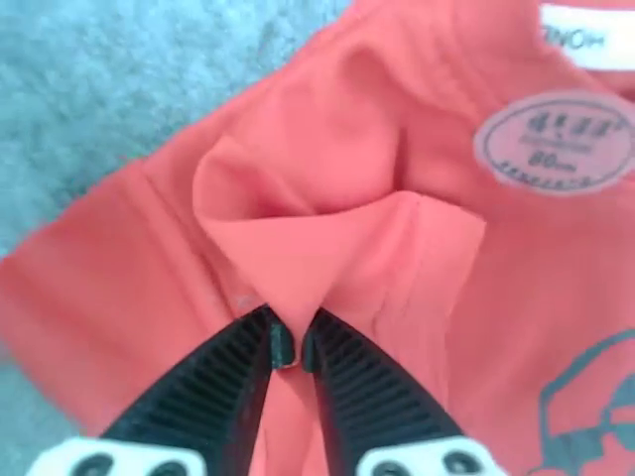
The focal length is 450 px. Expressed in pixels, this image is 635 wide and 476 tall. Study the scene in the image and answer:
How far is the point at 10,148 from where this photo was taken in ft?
0.407

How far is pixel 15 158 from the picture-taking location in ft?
0.411

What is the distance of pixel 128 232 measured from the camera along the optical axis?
0.127 m

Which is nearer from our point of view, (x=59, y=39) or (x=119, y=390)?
(x=59, y=39)

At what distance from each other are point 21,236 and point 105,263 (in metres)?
0.028

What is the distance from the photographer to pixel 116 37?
11.4 centimetres

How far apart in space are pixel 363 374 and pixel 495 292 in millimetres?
58

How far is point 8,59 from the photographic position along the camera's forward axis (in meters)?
0.115

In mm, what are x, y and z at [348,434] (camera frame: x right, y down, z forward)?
(4, 37, 84)

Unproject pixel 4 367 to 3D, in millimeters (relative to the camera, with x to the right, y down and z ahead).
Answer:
(-111, 44, 153)

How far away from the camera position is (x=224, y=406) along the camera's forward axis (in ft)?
0.294

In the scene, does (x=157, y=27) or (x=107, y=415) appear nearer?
(x=157, y=27)

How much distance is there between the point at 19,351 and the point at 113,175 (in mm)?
64

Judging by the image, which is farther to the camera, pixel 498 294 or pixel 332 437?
pixel 498 294

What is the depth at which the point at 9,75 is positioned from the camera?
117 mm

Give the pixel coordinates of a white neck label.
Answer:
(587,26)

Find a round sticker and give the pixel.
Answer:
[556, 143]

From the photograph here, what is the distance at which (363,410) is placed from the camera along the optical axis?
0.090 m

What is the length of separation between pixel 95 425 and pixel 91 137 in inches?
3.71
